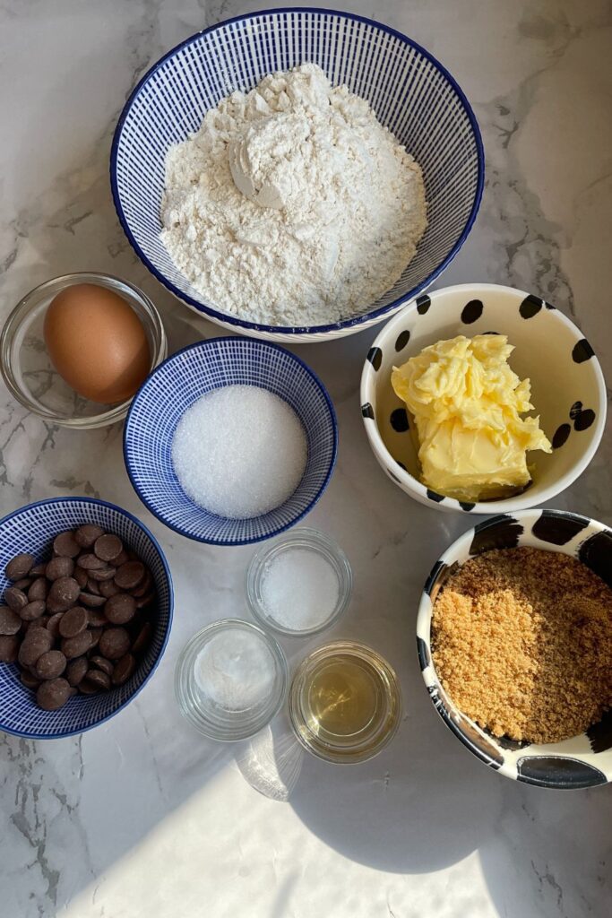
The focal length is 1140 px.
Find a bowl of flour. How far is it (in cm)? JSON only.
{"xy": [296, 173], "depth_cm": 46.4}
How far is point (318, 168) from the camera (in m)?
0.466
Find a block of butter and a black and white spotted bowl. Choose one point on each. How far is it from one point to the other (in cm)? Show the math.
Block of butter: at (469, 418), depth ≈ 45.4 cm
Black and white spotted bowl: at (531, 359), depth ≈ 49.2 cm
Offset in the image plane ≈ 4.2 cm
Depth offset = 49.2 - 45.4 = 3.8 cm
Distance = √(offset in the image plane² + depth offset²) = √(4.2² + 3.8²) = 5.7 cm
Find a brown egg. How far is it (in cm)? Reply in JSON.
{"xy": [97, 343], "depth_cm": 48.0}
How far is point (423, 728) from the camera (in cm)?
49.3
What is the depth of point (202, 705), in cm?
49.9
